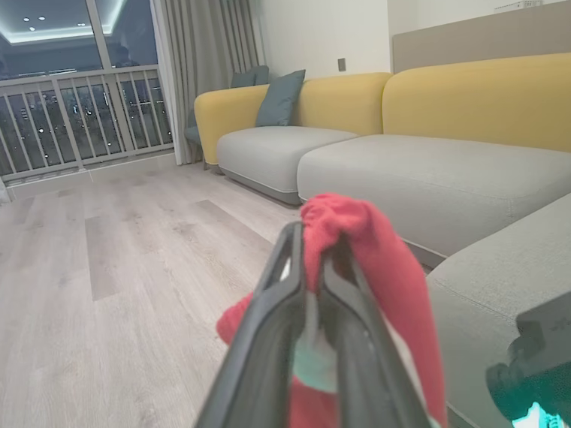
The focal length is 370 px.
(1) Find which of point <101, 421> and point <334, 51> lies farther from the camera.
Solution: point <334, 51>
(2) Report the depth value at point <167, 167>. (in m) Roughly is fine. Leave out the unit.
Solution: 3.9
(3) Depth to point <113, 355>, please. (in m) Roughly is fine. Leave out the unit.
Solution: 1.2
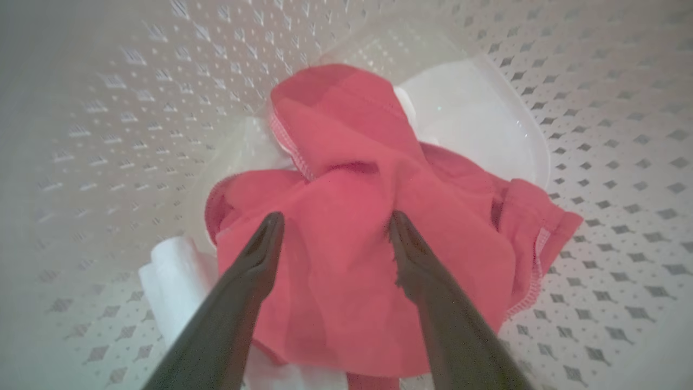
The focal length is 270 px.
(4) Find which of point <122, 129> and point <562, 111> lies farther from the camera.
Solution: point <562, 111>
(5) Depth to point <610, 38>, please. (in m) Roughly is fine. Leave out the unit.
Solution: 0.1
